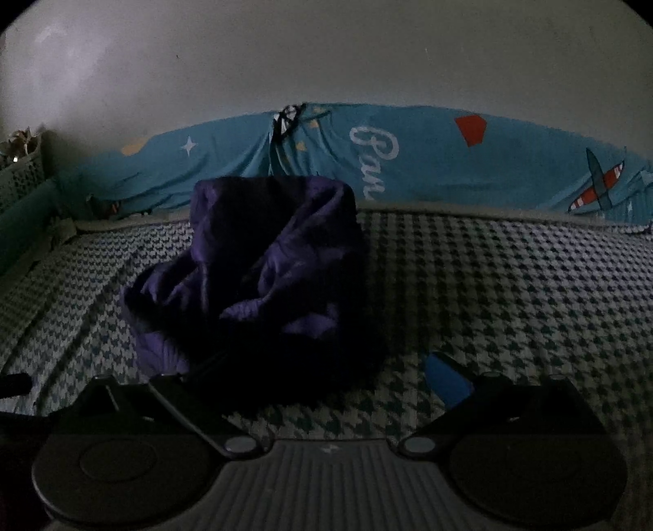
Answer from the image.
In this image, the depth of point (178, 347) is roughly 206 mm.
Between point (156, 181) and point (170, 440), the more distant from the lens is point (156, 181).
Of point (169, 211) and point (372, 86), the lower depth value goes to point (372, 86).
